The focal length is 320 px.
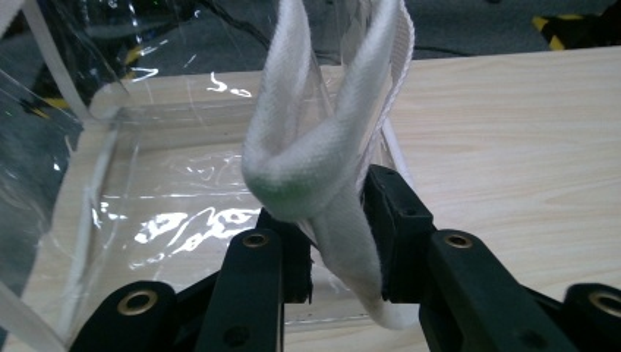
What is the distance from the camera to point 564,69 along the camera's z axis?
1.076 feet

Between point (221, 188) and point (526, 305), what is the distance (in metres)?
0.230

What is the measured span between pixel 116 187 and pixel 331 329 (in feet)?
0.657

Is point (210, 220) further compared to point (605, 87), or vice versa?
point (605, 87)

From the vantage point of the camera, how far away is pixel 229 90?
314 millimetres

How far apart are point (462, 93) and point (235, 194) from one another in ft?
0.776

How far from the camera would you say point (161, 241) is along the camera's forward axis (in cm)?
23.2

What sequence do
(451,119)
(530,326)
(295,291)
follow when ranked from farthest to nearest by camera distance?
1. (451,119)
2. (295,291)
3. (530,326)

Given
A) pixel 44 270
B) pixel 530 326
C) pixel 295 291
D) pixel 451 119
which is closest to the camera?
pixel 530 326

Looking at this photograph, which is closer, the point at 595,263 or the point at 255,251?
the point at 255,251

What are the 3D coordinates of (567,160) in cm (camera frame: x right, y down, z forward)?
(21.9, -1.3, 26.8)

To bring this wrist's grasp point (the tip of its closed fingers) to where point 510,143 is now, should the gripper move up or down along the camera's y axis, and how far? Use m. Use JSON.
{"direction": "up", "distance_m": 0.037}

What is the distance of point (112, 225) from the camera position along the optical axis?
23.9cm

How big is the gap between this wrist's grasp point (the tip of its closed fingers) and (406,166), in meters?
0.165

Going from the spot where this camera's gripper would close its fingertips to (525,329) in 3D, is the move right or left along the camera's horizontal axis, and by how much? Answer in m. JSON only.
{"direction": "right", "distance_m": 0.023}

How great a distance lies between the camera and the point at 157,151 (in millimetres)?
274

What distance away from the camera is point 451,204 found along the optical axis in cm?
24.7

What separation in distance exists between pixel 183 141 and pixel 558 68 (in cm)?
38.3

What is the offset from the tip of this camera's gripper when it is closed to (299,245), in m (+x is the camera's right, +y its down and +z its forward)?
(-0.012, 0.010, -0.036)

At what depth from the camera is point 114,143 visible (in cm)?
27.9

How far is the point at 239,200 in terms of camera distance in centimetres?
24.9

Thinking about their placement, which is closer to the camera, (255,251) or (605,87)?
(255,251)

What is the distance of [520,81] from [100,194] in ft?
1.318

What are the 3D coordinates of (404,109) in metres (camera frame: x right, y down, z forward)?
(0.089, -0.063, 0.300)

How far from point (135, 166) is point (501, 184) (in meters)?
0.303

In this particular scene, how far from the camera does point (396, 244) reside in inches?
3.00

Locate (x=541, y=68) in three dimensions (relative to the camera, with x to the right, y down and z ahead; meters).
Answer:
(0.241, -0.113, 0.329)
